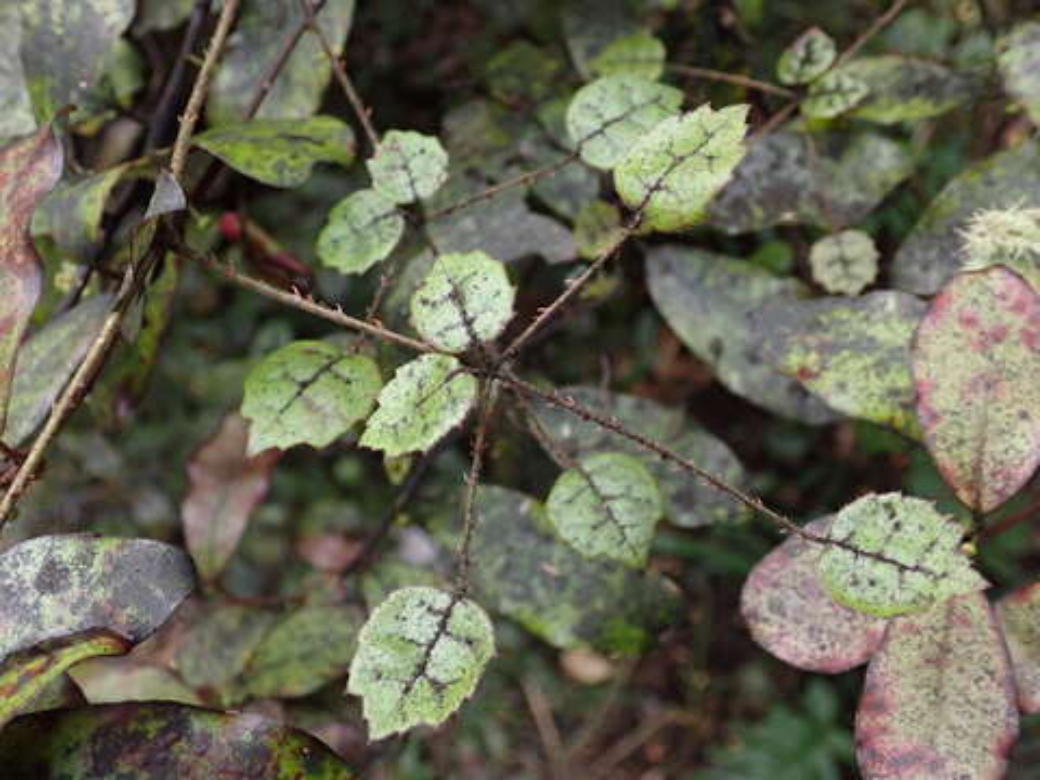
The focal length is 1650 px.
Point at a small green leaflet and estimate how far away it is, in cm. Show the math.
Pixel: (895, 557)
Endpoints: (824, 551), (986, 583)
Size in the image = √((986 − 824)² + (583 − 551)²) = 165 px
Real size ≈ 2.2 cm
Distance from the camera = focal length × real size ÷ size in the image = 1650 × 2.2 ÷ 165 = 22.0 cm
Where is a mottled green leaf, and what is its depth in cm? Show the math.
Pixel: (726, 323)
Endpoints: (666, 248), (811, 421)
Size in the image = √((811 − 666)² + (421 − 248)²) = 226 px
Real size ≈ 4.0 cm
Distance from the camera = focal length × real size ÷ size in the image = 1650 × 4.0 ÷ 226 = 29.2 cm
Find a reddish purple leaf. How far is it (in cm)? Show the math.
Pixel: (224, 495)
Endpoints: (202, 577), (243, 421)
Size in the image = √((243 − 202)² + (577 − 421)²) = 161 px
Real size ≈ 3.0 cm
Distance from the camera = focal length × real size ÷ size in the image = 1650 × 3.0 ÷ 161 = 30.7 cm
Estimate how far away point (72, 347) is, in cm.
25.7
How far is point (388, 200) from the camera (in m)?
0.261
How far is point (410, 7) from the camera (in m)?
0.368
